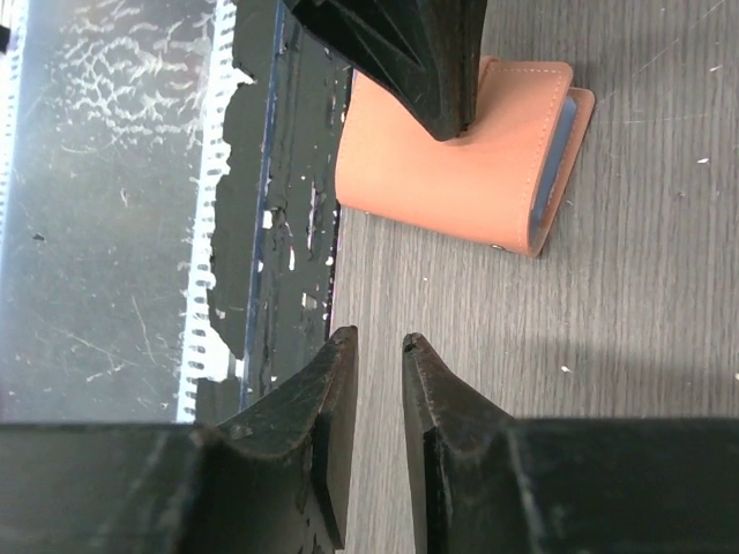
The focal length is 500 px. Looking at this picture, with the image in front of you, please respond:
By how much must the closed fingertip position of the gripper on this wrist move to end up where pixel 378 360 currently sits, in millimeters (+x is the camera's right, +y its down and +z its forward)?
(2, 23, 109)

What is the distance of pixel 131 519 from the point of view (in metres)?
0.031

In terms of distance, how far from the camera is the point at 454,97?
18.4 centimetres

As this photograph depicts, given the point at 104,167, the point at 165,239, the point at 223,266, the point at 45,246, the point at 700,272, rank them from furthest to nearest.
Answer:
the point at 45,246
the point at 104,167
the point at 165,239
the point at 223,266
the point at 700,272

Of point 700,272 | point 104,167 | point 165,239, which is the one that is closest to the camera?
point 700,272

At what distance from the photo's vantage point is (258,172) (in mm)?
317

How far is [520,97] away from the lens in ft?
0.635

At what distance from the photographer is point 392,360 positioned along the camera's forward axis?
0.253 metres

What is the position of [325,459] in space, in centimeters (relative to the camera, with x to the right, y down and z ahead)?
(-0.7, 2.9, 7.9)

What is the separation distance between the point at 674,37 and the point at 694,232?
7.7 centimetres

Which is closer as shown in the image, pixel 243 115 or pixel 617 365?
pixel 617 365

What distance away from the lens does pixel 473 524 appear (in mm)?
51

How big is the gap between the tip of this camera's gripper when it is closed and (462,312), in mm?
93

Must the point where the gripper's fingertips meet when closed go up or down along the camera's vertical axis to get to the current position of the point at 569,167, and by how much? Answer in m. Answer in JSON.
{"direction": "up", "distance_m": 0.066}

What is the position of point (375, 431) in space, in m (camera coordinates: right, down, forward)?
(0.003, 0.079, 0.255)

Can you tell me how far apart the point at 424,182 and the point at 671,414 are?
0.137 metres

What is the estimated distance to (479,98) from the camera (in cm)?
20.8

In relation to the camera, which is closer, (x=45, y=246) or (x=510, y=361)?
(x=510, y=361)

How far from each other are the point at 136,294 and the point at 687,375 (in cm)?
36.2

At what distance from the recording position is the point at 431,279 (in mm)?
243

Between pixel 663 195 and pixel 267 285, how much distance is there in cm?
21.6

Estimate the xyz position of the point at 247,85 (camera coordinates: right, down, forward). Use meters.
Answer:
(-0.079, -0.125, 0.330)

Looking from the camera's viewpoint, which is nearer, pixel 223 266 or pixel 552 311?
pixel 552 311

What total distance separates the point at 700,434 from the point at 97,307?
1.506ft

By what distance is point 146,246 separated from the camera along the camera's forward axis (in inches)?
15.10

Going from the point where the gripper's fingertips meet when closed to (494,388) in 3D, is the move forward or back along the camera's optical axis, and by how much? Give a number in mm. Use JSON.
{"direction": "forward", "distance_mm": 71}

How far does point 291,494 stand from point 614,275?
178 millimetres
